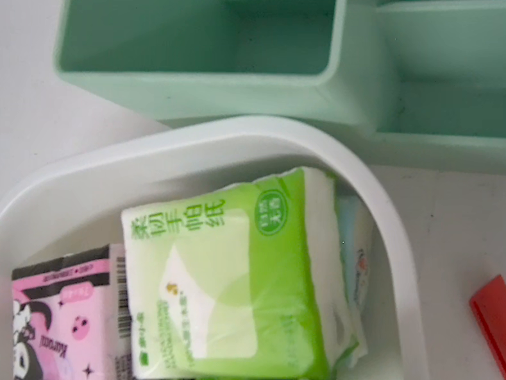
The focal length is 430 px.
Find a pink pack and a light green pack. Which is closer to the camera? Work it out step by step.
Pink pack: pixel (72, 345), depth: about 14.2 cm
Light green pack: pixel (235, 271), depth: about 12.0 cm
Comparison: 12.0 < 14.2
Closer: light green pack
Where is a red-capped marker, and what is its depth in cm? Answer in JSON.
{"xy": [495, 310], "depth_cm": 15.2}
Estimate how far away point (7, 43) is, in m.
0.25
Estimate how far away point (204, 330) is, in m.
0.12
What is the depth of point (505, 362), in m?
0.15
